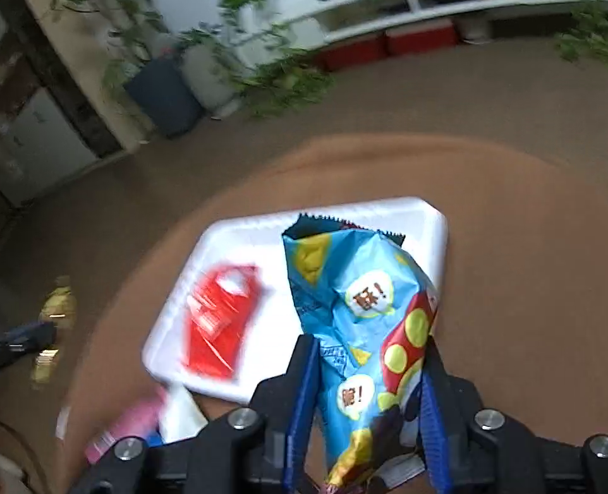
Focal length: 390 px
In the comparison between the blue snack bag at (363, 341) and the surface at (208, 105), the closer to the camera is the blue snack bag at (363, 341).
Of the surface at (69, 436) and the surface at (124, 79), the camera is closer to the surface at (69, 436).
The distance separating the blue snack bag at (363, 341) and the surface at (547, 268) is roughly 24.2 cm.
A straight line from the surface at (88, 200) to the surface at (124, 79) would be 94.1 cm long.
The distance from the camera to the surface at (88, 200) comes out to 266.7 cm.
